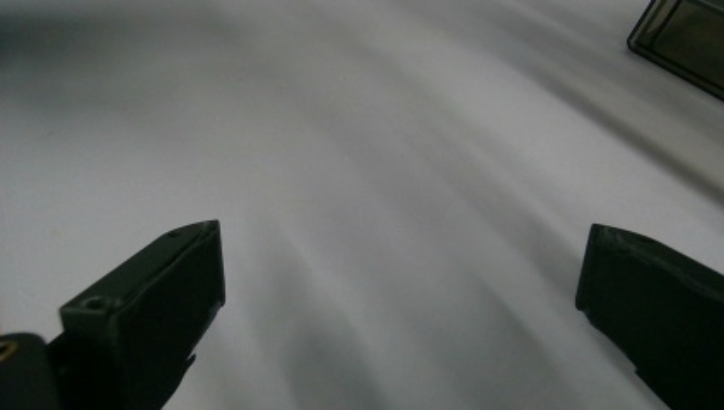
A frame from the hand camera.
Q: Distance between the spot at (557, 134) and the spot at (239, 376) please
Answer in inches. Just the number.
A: 5.8
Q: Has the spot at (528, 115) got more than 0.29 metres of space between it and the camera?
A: No.
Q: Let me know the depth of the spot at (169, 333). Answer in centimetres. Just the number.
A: 6.3
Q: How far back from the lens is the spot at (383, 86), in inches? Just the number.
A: 6.8
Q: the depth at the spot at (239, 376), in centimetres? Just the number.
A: 11.1
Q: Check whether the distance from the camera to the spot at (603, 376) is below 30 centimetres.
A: Yes.
